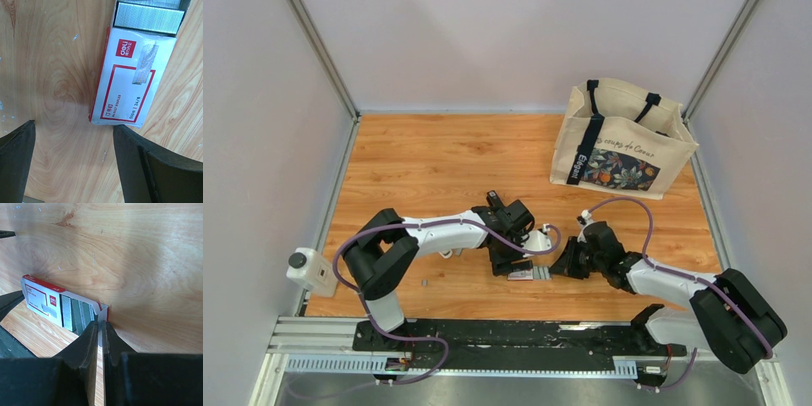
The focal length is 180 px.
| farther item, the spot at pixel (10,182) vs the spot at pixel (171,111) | spot at pixel (171,111) |
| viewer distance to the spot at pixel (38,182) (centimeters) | 18.7 |
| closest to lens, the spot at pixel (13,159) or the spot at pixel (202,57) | spot at pixel (13,159) |
